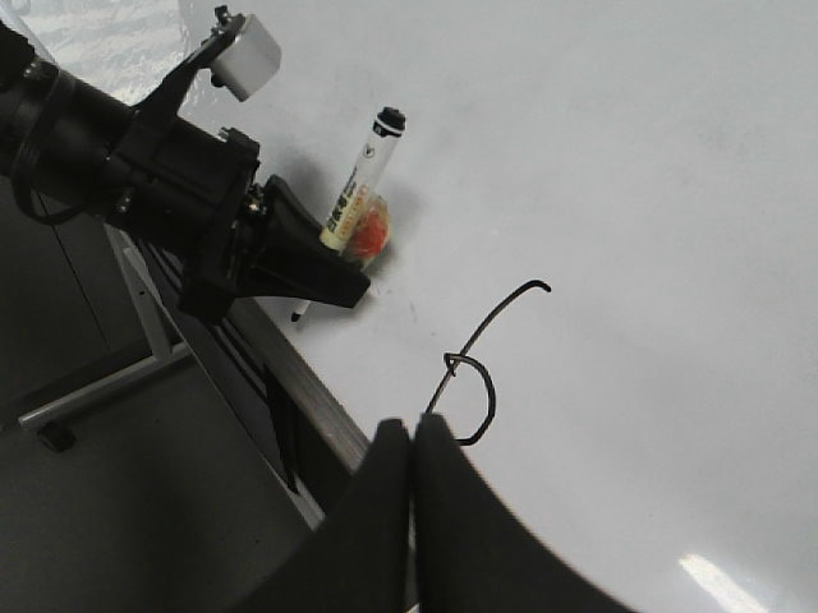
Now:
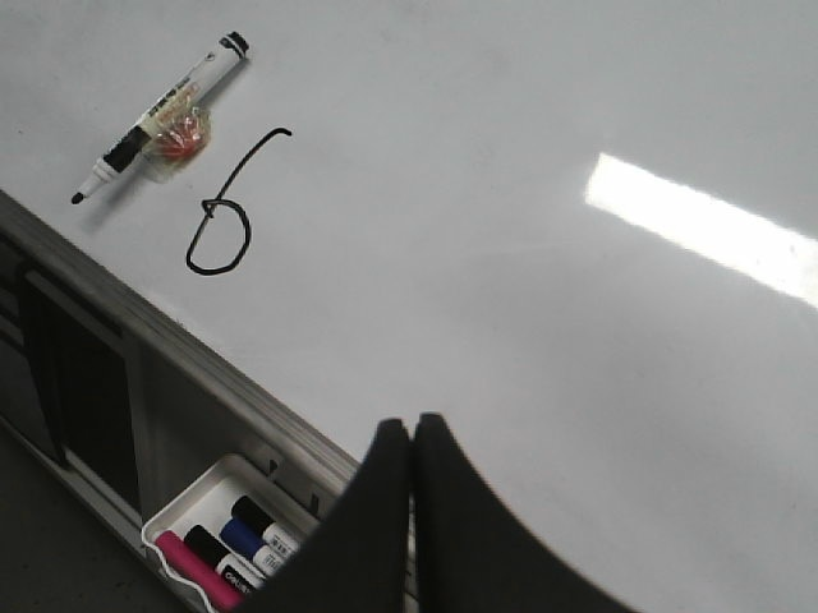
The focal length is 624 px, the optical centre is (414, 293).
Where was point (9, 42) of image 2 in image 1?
[269, 142]
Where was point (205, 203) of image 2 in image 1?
[447, 357]
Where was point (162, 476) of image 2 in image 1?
hidden
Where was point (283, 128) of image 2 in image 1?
[539, 280]
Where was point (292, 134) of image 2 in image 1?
[549, 289]
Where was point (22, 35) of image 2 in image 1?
[280, 135]
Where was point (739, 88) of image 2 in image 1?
out of view
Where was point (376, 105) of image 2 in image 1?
[663, 269]
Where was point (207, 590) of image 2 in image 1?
out of view
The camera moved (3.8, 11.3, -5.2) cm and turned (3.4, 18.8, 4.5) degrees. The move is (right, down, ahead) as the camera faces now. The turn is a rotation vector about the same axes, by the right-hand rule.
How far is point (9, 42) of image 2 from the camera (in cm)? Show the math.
In image 1: (269, 142)
Lens distortion: small
Corrected for the turn = (269, 142) rotated by (-3.4, -18.8, -4.5) degrees = (17, 184)
Shift in y = 184 - 42 = 142 px
Pixels from centre = 184 - 293 = -109 px
Depth = (focal length * move down - pixels from centre * move ahead) / shift = (624 * 11.3 - (-109) * (-5.2)) / 142 = (7051.2 - 566.8) / 142 = 6484.4 / 142 = 45.7 cm
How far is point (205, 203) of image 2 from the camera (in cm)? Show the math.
In image 1: (447, 357)
Lens distortion: small
Corrected for the turn = (447, 357) rotated by (-3.4, -18.8, -4.5) degrees = (244, 403)
Shift in y = 403 - 203 = 200 px
Pixels from centre = 403 - 293 = 110 px
Depth = (focal length * move down - pixels from centre * move ahead) / shift = (624 * 11.3 - 110 * (-5.2)) / 200 = (7051.2 - (-572)) / 200 = 7623.2 / 200 = 38.1 cm
